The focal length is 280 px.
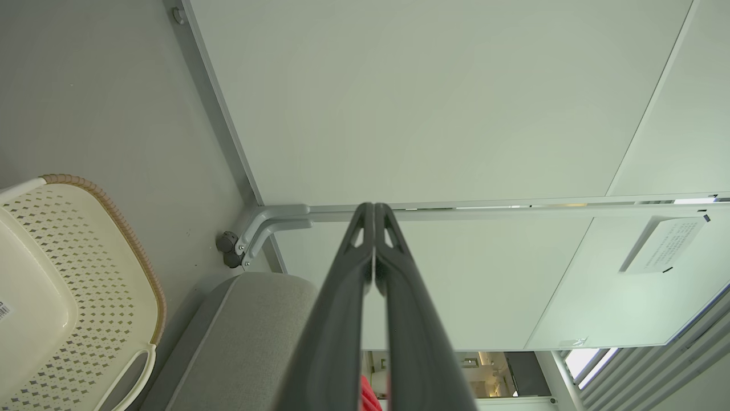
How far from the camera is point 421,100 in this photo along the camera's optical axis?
0.726m

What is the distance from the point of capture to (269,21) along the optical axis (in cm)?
63.4

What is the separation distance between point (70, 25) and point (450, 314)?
149.8cm

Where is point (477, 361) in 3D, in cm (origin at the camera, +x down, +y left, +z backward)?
(253.3, -172.9, -427.3)

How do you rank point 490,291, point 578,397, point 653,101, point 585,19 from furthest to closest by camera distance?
1. point 578,397
2. point 490,291
3. point 653,101
4. point 585,19

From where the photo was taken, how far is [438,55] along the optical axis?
0.657 m

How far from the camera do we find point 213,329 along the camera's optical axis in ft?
1.960

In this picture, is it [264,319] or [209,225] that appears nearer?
[264,319]

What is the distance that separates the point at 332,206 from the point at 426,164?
34.7cm

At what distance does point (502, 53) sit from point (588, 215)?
0.644 m

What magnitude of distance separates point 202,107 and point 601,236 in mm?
1379

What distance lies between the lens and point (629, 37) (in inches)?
23.72

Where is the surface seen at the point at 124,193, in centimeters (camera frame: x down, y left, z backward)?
(-0.9, 47.8, -53.5)

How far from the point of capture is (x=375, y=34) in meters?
0.638

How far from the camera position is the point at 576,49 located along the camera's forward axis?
62.6 centimetres

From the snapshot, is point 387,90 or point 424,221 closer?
point 387,90

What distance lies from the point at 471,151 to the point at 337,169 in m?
0.402

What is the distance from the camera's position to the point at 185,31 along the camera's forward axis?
696 mm

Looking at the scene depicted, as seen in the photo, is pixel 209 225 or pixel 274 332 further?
pixel 209 225

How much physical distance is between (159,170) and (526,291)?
1.362 metres

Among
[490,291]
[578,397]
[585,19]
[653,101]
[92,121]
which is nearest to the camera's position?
[92,121]

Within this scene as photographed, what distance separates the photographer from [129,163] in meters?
0.549

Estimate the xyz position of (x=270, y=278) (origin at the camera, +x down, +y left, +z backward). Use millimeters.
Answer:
(209, 248, -721)
